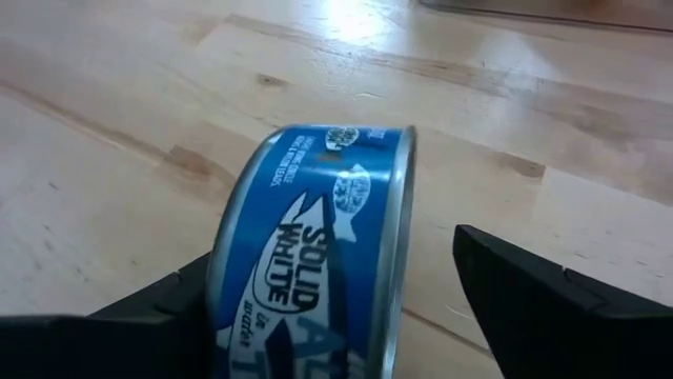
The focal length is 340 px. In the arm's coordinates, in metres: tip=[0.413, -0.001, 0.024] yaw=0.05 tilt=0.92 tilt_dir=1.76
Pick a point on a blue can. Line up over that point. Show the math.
Blue can: at (314, 253)
Where the gripper would land: (367, 244)
Error right in the image ≈ -0.005 m
Error up in the image ≈ -0.020 m
Image right, in the arm's axes = (cos(yaw), sin(yaw)) = (cos(0.05), sin(0.05)) = (0.999, 0.050)
Image up, in the arm's axes = (-sin(yaw), cos(yaw)) = (-0.050, 0.999)
Move = error right × image right + error up × image up = -0.005 × (0.999, 0.050) + (-0.020) × (-0.050, 0.999) = (-0.004, -0.020) m
Target = tip + move = (0.413, -0.001) + (-0.004, -0.020) = (0.409, -0.021) m
Length of the move = √((-0.004)² + (-0.020)²) = 0.02040 m
Lined up before moving (within 0.02 m)? 0.02040 ≥ 0.02, so no
